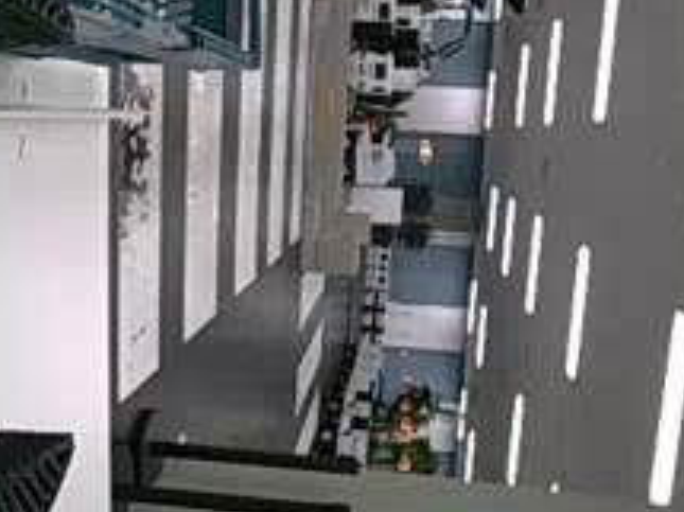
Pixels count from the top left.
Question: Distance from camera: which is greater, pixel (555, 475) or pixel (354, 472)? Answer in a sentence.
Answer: Pixel (555, 475) lies farther out.

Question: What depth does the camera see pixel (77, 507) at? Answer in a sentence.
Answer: Pixel (77, 507) sits about 61 centimeters away.

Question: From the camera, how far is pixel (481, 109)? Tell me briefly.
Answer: Looks like 1122 centimeters.

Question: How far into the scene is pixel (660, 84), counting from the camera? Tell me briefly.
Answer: Roughly 478 centimeters from the viewpoint.

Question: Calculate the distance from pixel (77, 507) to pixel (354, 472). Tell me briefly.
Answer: About 232 centimeters apart.

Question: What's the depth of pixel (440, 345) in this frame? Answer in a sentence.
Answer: Pixel (440, 345) sits about 1152 centimeters away.

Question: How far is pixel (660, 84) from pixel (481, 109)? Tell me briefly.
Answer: 655 centimeters

